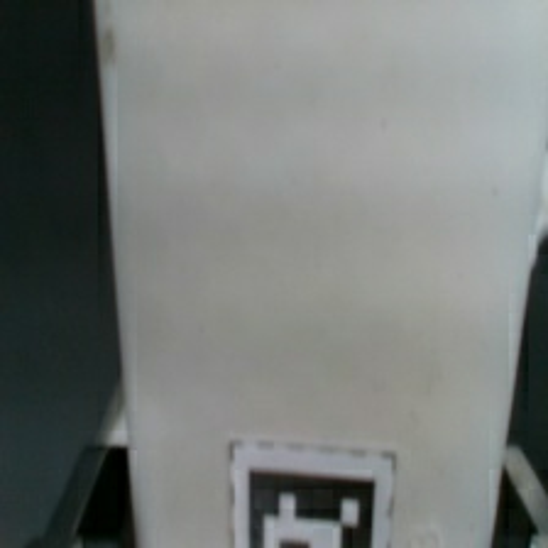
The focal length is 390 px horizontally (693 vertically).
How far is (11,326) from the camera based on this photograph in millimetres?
241

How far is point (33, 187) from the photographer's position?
22.4cm

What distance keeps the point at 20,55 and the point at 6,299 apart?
85mm

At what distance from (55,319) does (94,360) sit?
27 mm

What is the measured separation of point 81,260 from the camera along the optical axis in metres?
0.231

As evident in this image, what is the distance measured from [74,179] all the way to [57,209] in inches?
0.60

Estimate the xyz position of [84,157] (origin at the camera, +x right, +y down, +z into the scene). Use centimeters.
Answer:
(-11.0, -3.6, 22.0)

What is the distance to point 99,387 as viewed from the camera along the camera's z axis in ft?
0.813

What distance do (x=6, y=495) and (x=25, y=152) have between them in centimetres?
14.1

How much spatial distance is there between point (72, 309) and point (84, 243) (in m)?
0.026

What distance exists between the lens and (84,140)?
8.57 inches

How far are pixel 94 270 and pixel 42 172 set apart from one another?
0.041 metres

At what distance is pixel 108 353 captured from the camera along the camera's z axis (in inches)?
9.54

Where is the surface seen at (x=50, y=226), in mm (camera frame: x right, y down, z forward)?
(-134, -14, 228)

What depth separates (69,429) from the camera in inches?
10.00

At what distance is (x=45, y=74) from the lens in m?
0.211

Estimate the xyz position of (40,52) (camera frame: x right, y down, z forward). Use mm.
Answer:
(-128, -66, 209)

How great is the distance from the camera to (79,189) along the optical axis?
0.223m
